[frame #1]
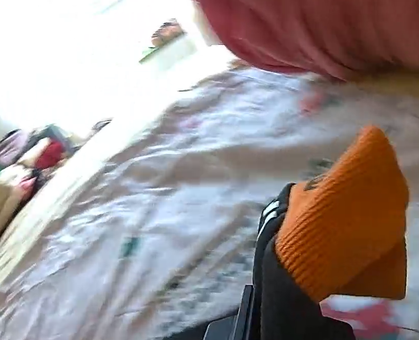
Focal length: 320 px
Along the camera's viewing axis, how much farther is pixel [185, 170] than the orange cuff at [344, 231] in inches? 12.7 inches.
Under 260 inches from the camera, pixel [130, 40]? Yep.
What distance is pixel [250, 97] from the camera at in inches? 19.7 inches.
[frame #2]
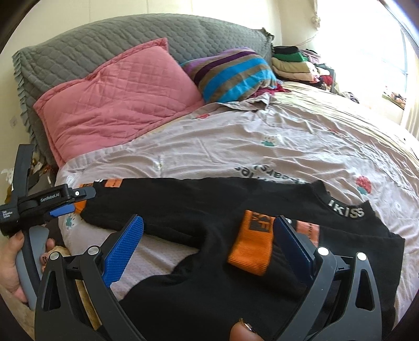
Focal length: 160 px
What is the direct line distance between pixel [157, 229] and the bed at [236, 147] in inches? 11.0 inches.
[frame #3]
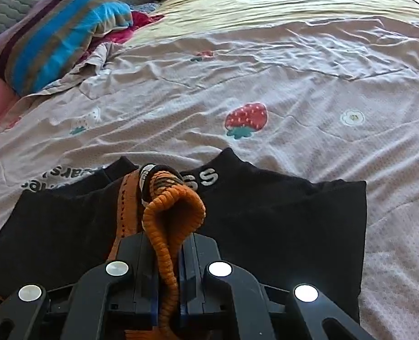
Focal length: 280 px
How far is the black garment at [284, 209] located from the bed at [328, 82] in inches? 10.0 inches.
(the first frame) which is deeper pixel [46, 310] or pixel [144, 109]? Pixel [144, 109].
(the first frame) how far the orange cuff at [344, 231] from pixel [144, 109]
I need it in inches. 48.6 inches.
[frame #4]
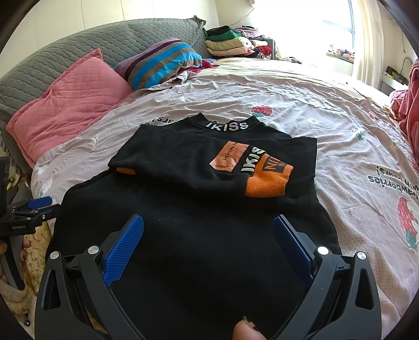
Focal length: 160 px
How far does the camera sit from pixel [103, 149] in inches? 14.4 inches.
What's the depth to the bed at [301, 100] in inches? 17.1 inches.
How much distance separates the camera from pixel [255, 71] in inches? 32.2 inches.
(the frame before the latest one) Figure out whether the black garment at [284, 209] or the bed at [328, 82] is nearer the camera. The black garment.
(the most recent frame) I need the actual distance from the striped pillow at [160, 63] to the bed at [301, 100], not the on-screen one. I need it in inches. 29.3 inches.
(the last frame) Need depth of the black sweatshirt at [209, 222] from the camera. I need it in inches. 7.1 inches.
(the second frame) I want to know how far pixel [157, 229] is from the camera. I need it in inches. 8.4 inches.
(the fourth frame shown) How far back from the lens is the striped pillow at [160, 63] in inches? 28.3 inches.
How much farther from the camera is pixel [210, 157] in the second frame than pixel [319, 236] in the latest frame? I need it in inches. 9.2 inches.
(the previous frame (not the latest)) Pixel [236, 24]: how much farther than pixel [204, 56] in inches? 6.8 inches.
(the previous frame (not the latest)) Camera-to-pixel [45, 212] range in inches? 11.2 inches.
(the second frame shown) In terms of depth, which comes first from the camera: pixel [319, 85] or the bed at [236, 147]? The bed at [236, 147].
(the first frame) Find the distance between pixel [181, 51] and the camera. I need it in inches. 107.9 inches.
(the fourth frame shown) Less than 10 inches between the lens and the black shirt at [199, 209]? Yep.
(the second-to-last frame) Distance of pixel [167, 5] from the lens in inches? 50.5 inches.
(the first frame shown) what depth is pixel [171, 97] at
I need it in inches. 40.8 inches.
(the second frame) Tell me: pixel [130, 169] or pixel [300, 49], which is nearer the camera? Pixel [130, 169].
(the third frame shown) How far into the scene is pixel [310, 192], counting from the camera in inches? 9.9 inches.
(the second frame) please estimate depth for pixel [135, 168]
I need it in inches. 14.0 inches.
